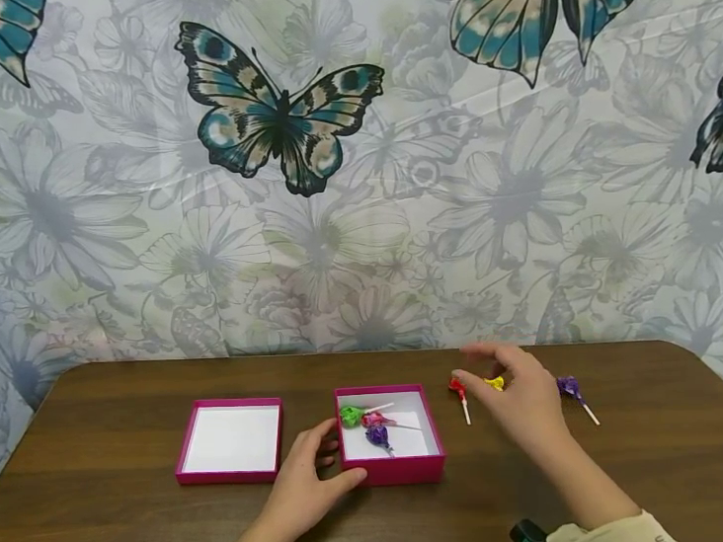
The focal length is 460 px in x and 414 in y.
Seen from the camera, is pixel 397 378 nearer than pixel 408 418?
No

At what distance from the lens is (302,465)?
491mm

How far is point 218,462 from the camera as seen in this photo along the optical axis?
20.70 inches

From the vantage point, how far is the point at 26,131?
461 mm

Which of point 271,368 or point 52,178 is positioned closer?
point 52,178

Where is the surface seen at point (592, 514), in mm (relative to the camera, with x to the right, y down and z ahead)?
(193, 228, 403)

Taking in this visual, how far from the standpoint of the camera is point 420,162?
594 millimetres

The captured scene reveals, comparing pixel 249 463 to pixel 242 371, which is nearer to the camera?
pixel 249 463

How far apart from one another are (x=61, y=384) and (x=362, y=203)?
556 millimetres

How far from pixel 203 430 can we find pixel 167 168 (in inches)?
14.49

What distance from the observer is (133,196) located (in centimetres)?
52.4

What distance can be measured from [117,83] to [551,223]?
0.566 m

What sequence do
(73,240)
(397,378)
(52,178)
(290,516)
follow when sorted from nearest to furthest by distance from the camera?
(290,516)
(52,178)
(73,240)
(397,378)

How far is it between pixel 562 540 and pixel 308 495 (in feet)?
0.763

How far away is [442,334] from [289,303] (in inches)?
10.00

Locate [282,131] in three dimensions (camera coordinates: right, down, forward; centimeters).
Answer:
(-9.3, -17.9, 52.7)

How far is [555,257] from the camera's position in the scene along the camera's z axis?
2.261ft

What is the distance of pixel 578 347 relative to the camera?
79.2cm

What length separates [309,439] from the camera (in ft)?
1.730

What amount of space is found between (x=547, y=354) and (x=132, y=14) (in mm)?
771

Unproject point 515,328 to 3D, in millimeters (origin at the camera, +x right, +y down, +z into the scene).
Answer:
(242, 103, 755)

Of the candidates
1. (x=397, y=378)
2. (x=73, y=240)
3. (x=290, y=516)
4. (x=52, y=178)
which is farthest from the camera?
(x=397, y=378)

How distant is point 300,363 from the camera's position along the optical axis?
2.327 feet
